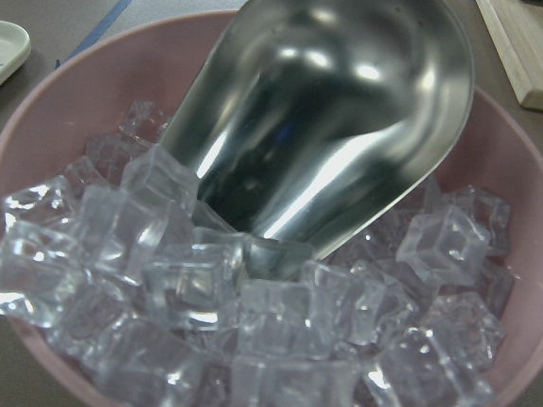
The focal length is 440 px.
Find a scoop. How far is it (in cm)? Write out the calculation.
Pixel: (328, 100)
Endpoints: (234, 18), (443, 157)
Apparent span = sqrt((443 - 234)^2 + (157 - 18)^2) = 251 px
Physical span ≈ 9.3 cm
Depth = focal length * physical span / apparent span = 440 * 9.3 / 251 = 16.3 cm
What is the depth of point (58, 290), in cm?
11.9
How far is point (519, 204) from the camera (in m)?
0.184
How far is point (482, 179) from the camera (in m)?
0.203
